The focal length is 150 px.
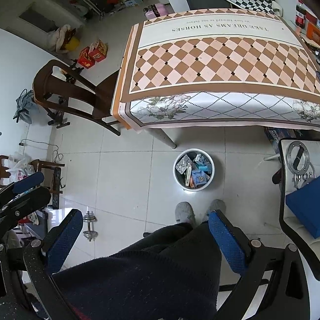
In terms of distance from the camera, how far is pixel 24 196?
9.1 centimetres

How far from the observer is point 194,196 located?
1098mm

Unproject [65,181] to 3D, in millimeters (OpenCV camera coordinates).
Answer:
(-1195, 260, 1657)

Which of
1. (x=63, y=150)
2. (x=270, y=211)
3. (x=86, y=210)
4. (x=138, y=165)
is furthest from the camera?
(x=63, y=150)

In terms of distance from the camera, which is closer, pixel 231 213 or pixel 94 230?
pixel 231 213

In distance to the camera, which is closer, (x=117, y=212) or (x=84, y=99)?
(x=84, y=99)

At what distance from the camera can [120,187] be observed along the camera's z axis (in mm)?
1338

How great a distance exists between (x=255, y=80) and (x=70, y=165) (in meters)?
1.957

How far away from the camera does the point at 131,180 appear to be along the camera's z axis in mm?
1311

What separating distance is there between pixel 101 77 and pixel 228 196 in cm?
202.5

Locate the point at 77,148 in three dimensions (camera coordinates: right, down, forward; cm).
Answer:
(-100.0, -14.7, 165.5)

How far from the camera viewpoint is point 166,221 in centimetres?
113.8

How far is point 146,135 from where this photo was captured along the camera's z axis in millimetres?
1331

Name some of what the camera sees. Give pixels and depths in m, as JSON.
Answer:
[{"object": "dumbbell", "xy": [89, 233], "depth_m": 1.316}]

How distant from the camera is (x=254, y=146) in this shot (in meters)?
0.987

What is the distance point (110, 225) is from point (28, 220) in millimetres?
2082

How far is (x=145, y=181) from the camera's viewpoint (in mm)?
1261

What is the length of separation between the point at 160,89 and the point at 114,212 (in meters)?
1.193
